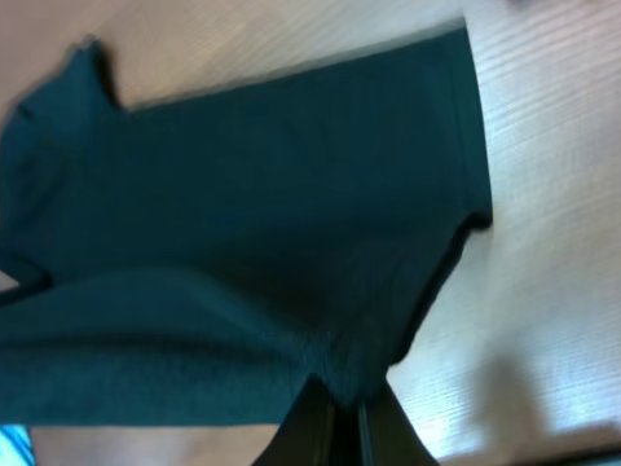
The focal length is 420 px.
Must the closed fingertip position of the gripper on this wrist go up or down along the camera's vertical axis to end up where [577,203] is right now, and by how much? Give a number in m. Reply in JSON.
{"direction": "up", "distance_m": 0.058}

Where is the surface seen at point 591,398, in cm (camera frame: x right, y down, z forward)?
(24.0, 14.1, 33.6)

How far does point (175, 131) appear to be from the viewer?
467mm

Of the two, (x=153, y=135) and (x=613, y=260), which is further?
(x=153, y=135)

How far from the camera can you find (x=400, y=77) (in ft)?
1.216

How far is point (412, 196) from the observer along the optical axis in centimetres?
37.4

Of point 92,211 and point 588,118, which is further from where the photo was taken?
point 92,211

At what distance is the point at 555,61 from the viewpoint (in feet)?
1.058

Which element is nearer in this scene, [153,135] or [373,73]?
[373,73]

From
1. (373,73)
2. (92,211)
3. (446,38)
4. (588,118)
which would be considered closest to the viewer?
(588,118)

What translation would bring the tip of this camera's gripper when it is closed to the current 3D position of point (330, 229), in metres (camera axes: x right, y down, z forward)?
(0.012, -0.038, 0.312)

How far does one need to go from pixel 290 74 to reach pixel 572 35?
24.7 centimetres

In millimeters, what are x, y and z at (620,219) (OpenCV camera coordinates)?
(249, -11, 315)

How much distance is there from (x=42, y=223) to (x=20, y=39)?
227mm

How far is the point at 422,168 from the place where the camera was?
368 mm

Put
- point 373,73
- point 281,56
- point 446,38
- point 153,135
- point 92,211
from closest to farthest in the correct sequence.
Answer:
point 446,38
point 373,73
point 281,56
point 153,135
point 92,211

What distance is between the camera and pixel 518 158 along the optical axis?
1.116 feet

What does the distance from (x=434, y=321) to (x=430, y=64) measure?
0.762 feet

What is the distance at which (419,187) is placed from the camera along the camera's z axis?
0.370m

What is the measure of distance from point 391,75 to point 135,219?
1.069 feet

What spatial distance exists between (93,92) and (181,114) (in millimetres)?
118

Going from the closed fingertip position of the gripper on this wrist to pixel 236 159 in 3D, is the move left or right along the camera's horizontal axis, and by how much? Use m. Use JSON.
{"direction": "left", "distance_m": 0.083}

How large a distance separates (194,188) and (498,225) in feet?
1.017

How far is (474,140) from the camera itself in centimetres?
35.2

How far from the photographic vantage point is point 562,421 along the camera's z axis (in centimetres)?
34.7

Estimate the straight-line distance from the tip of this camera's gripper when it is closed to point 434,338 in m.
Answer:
0.315

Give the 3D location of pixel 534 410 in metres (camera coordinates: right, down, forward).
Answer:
(0.199, 0.158, 0.355)
